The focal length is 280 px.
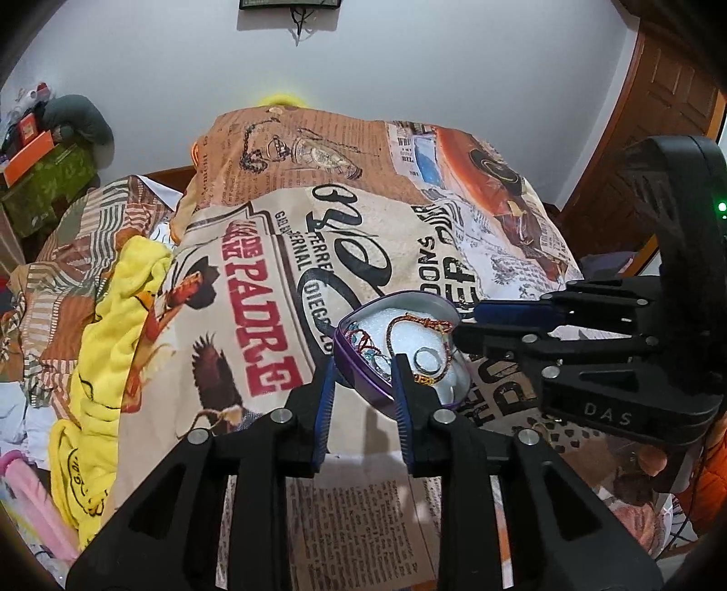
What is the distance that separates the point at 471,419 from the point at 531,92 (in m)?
1.79

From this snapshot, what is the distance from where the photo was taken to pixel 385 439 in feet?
0.56

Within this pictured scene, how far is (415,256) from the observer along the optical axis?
28.2 centimetres

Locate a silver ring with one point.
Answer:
(425, 359)

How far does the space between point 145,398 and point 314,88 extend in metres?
1.29

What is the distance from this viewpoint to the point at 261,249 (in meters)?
0.24

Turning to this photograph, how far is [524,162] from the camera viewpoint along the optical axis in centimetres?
150.6

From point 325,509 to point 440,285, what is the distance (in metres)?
0.23

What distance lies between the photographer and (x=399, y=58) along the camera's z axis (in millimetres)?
928

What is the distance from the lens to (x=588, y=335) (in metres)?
0.29

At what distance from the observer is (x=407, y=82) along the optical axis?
1.03 meters

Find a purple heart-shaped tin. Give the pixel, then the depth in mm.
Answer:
[352,378], 187 mm

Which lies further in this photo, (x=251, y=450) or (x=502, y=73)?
(x=502, y=73)

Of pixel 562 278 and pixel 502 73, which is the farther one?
pixel 502 73

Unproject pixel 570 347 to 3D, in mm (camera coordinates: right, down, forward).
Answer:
(87, 23, 93)

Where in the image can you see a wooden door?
[660,97]

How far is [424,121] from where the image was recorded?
1219 mm

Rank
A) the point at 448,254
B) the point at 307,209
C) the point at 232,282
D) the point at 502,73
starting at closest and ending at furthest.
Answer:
1. the point at 232,282
2. the point at 448,254
3. the point at 307,209
4. the point at 502,73

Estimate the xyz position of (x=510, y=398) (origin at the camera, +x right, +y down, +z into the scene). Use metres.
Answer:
(0.109, 0.079, 0.178)

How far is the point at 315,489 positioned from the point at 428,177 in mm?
603
